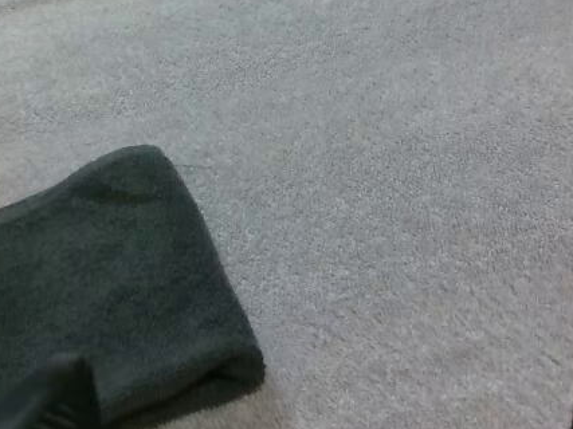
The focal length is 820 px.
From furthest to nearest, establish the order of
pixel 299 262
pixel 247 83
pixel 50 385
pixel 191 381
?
pixel 247 83
pixel 299 262
pixel 191 381
pixel 50 385

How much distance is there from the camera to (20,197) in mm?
454

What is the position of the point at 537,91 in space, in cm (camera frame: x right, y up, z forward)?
(14.3, 7.0, 46.5)

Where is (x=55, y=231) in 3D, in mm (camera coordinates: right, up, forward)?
(-115, -8, 412)

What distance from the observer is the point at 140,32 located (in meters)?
0.544

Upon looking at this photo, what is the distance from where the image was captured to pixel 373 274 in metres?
0.395

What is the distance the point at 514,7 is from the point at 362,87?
0.120 m

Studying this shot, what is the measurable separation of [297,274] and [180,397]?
3.23 inches

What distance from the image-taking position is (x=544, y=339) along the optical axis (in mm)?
362

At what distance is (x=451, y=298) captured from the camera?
381mm

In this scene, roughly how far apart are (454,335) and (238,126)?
0.598 feet

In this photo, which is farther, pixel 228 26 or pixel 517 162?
pixel 228 26

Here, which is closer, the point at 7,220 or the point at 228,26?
the point at 7,220

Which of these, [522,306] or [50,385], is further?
[522,306]

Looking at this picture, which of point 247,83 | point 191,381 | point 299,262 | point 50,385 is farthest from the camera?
point 247,83

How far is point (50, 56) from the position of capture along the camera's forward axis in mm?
536

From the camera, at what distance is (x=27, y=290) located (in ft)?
1.284

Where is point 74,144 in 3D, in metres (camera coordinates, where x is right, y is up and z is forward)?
(-0.123, 0.041, 0.478)

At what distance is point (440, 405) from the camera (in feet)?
1.136

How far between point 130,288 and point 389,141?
0.546 ft

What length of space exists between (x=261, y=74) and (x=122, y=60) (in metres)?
0.093

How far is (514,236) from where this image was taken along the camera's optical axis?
0.400 metres

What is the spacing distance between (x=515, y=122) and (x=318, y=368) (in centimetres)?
18.6
